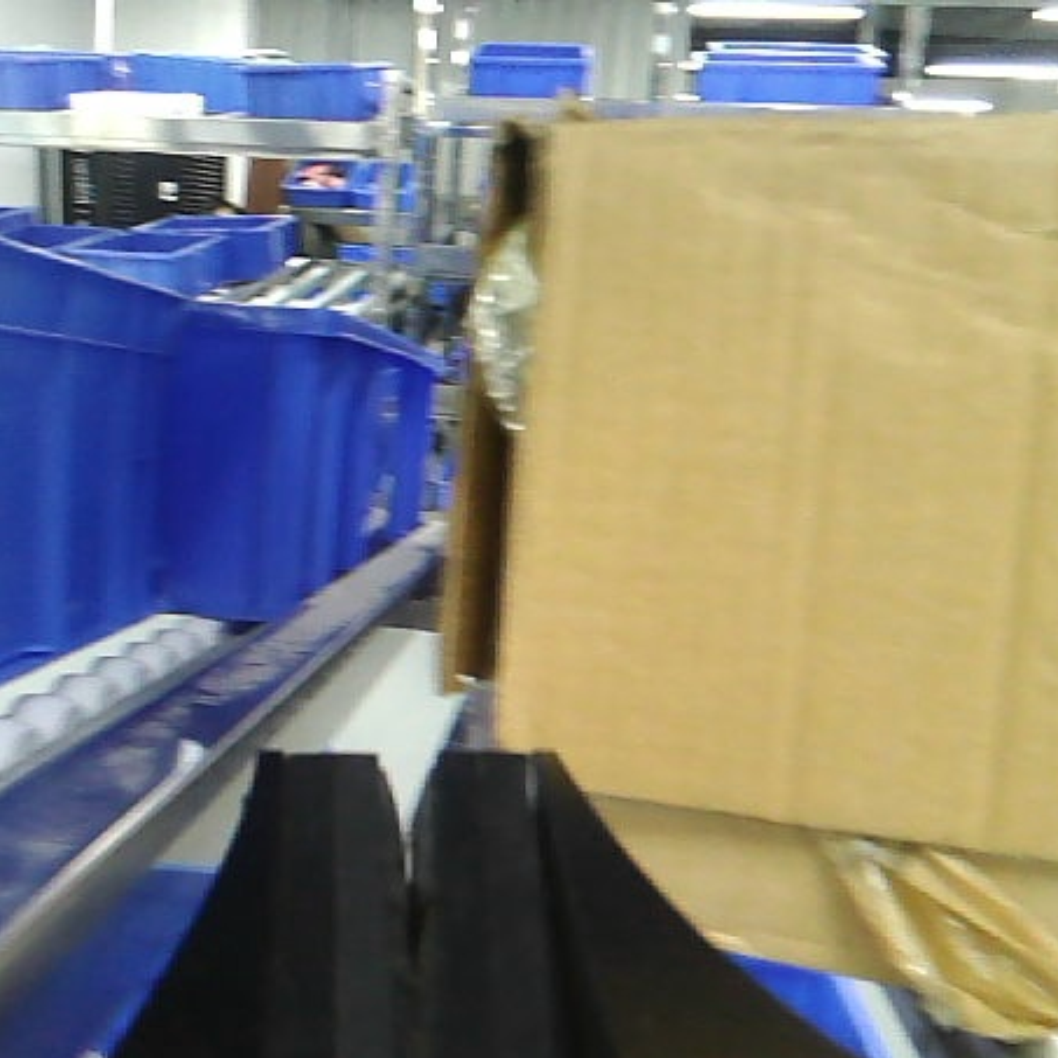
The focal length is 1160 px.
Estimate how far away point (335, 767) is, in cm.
10.7
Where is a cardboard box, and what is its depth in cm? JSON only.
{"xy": [830, 559], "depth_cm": 25.2}
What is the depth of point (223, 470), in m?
0.59
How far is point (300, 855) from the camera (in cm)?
9.4
